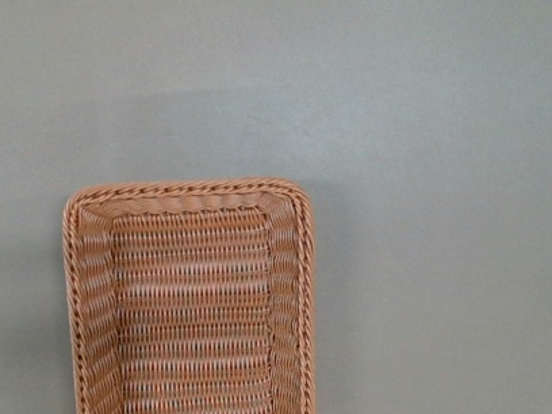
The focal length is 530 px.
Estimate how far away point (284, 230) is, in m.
0.533
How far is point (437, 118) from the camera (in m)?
0.555
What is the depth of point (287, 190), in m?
0.501
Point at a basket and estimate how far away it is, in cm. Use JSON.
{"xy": [190, 272], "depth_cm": 57.0}
